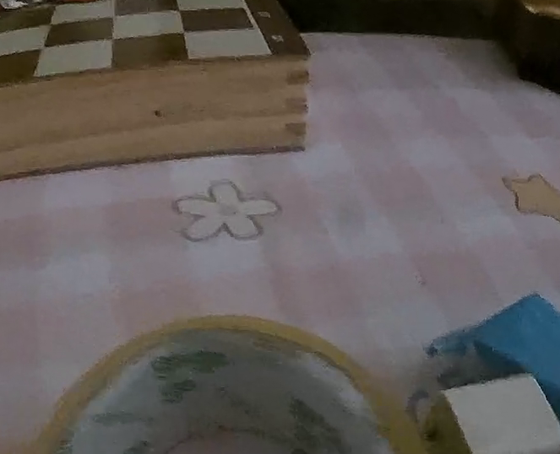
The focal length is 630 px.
Query: Which one's further back, the spot at pixel (82,303) or the chessboard @ (19,72)?
Result: The chessboard @ (19,72).
Query: Which one's further back, the spot at pixel (76,361) or the spot at pixel (557,125)?
Result: The spot at pixel (557,125).
Query: Which one's further back, the spot at pixel (320,189) or the spot at pixel (119,276)?
Result: The spot at pixel (320,189).
Query: Is the spot at pixel (176,121) less than 30 cm away from where the picture was taken? Write 1 for yes and 0 for no.
Result: 1
